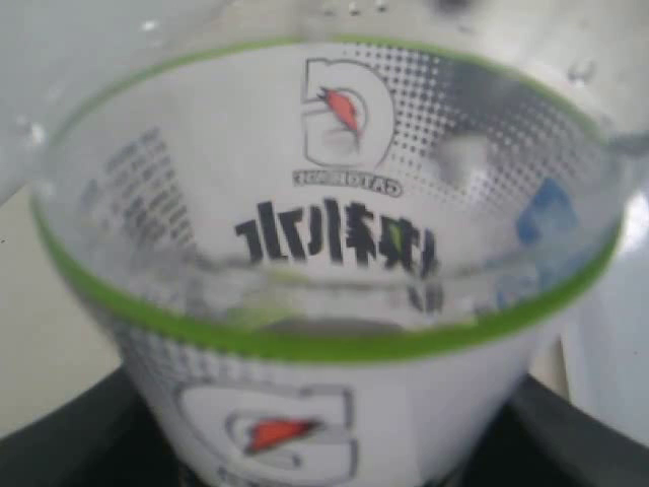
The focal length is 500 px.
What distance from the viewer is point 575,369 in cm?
18.1

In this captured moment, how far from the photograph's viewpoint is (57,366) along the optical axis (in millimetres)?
219

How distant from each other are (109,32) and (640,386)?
1.354 ft

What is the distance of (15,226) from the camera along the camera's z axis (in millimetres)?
303

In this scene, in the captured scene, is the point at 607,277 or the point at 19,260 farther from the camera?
the point at 19,260

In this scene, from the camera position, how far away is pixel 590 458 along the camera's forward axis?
0.216 ft

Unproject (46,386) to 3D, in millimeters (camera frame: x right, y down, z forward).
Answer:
(-116, 69, 212)

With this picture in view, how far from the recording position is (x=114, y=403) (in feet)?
0.257

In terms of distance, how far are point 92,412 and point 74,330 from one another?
17.9 centimetres

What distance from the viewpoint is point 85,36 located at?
38.3cm

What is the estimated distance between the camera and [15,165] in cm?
34.5

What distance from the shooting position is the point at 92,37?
0.388 metres

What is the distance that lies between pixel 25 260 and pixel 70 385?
100mm

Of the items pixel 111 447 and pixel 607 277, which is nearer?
pixel 111 447

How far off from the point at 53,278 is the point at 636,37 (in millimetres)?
420

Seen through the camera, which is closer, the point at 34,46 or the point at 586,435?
the point at 586,435

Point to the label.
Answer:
(325,305)

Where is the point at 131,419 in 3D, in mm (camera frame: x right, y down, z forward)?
(-28, 29, 73)
